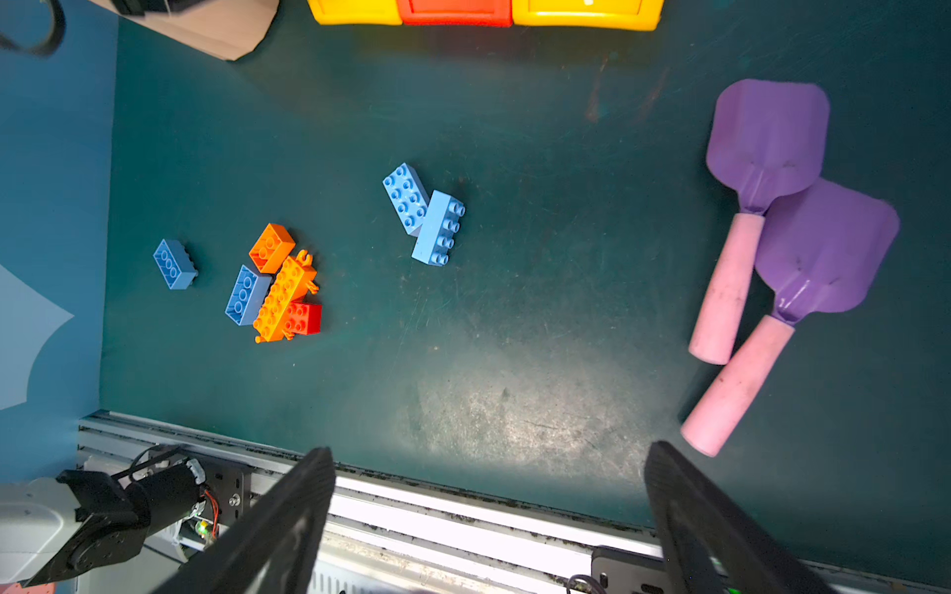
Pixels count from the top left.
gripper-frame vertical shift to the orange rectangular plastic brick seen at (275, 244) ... down by 6.0 centimeters
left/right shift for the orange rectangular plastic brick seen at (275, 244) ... left by 23.6 centimeters
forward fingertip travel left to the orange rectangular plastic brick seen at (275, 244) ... 31.3 centimeters
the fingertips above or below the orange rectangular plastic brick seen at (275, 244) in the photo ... below
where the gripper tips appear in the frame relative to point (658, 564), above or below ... above
